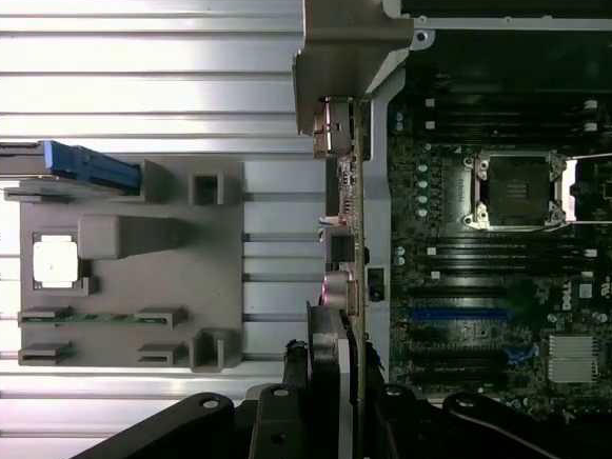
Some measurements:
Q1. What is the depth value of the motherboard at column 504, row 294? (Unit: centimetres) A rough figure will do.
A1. 39

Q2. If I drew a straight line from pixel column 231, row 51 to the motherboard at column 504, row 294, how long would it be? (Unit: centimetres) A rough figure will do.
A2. 35

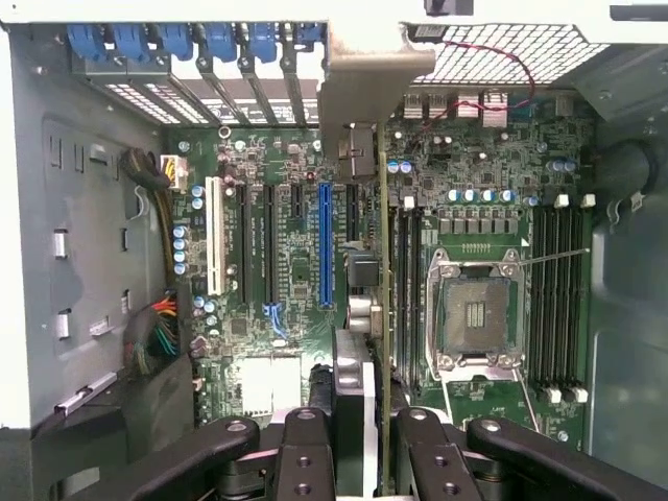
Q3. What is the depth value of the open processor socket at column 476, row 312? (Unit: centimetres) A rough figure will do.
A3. 32

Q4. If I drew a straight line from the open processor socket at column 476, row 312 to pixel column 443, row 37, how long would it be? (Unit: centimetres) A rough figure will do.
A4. 21

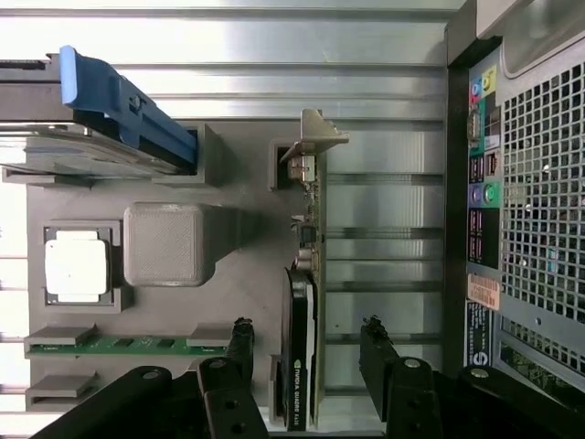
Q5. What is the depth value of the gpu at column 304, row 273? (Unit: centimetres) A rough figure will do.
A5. 19

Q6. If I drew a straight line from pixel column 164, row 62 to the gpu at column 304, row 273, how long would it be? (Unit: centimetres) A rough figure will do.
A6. 19

